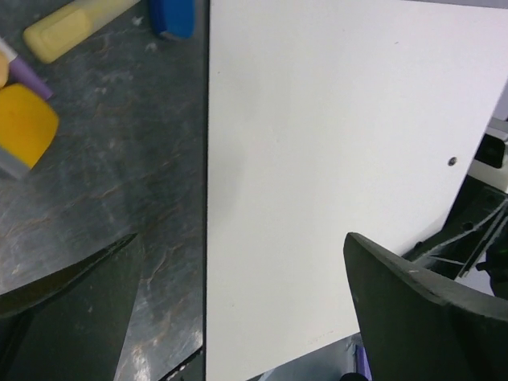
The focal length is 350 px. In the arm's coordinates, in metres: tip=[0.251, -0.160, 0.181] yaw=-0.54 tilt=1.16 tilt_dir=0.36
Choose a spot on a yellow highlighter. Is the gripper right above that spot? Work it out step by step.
Yellow highlighter: at (74, 24)
Where the gripper would land: (43, 209)
Error right in the picture ≈ 0.019 m
Error up in the picture ≈ 0.132 m
Picture right, in the arm's axes = (cos(yaw), sin(yaw)) = (cos(-0.54), sin(-0.54)) = (0.858, -0.514)
Picture up, in the arm's axes = (-sin(yaw), cos(yaw)) = (0.514, 0.858)
Move = error right · picture right + error up · picture up = 0.019 · (0.858, -0.514) + 0.132 · (0.514, 0.858) = (0.084, 0.103) m
Goal = tip + move = (0.251, -0.160) + (0.084, 0.103) = (0.335, -0.057) m
Length of the move = √(0.084² + 0.103²) = 0.133 m
Lined up (within 0.02 m)? 0.133 ≥ 0.02, so no
